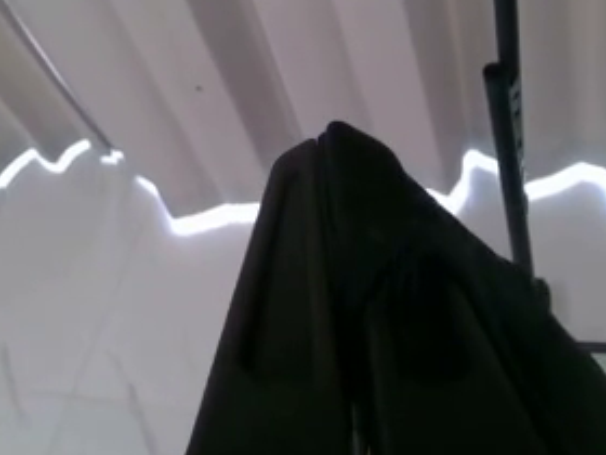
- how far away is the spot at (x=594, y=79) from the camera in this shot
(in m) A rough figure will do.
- 1.2 metres.
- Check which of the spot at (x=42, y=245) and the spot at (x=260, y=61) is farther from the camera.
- The spot at (x=42, y=245).
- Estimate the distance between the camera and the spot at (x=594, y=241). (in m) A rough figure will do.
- 1.4 metres.
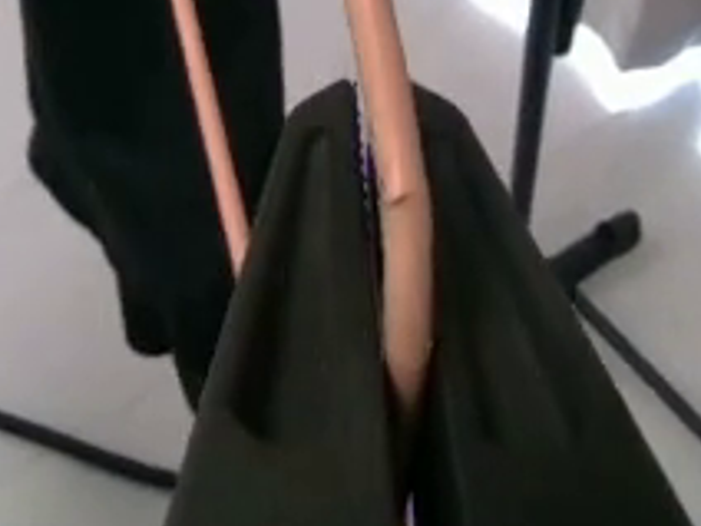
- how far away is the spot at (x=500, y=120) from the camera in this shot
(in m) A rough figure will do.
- 1.4 metres.
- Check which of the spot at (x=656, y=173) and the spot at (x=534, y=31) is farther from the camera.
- The spot at (x=656, y=173).
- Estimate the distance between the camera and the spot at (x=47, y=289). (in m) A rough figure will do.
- 1.3 metres.
